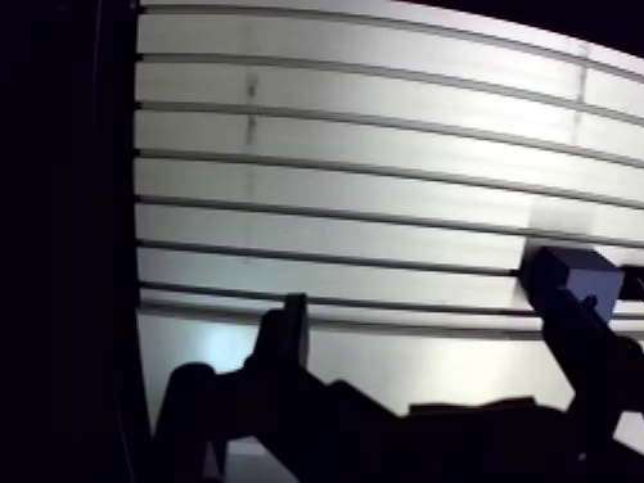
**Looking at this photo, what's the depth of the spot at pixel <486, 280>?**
53.5 cm

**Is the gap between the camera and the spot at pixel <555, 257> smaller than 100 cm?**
yes

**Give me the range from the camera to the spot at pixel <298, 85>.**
46.5 cm

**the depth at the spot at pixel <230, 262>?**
52.5 cm

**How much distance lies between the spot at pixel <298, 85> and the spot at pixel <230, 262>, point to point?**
20.0 cm

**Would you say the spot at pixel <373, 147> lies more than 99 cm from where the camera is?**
no

